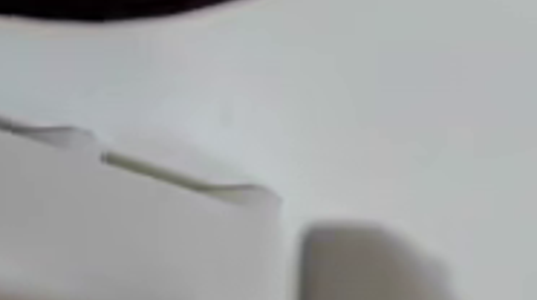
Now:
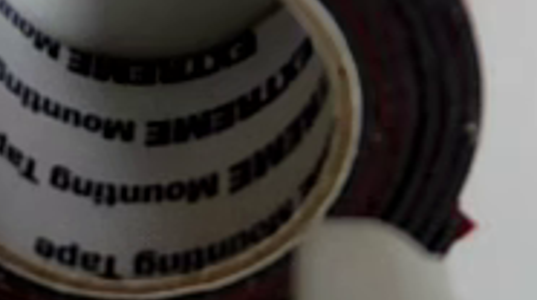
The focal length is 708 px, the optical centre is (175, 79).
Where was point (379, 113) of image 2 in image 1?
moved
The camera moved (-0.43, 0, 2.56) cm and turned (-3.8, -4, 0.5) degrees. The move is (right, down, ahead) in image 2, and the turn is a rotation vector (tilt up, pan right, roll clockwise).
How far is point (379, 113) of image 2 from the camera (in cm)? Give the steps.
Match in image 1: it moved, so can't triangulate
Depth ≈ 9.4 cm
